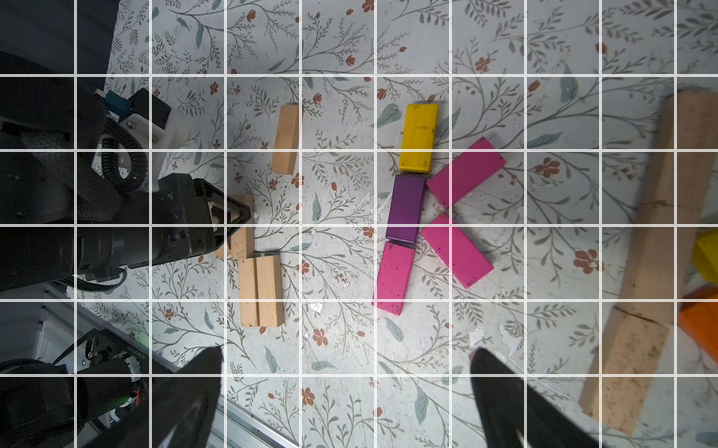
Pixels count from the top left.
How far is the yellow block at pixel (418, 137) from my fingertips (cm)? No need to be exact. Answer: 20 cm
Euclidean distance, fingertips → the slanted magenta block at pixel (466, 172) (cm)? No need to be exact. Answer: 19 cm
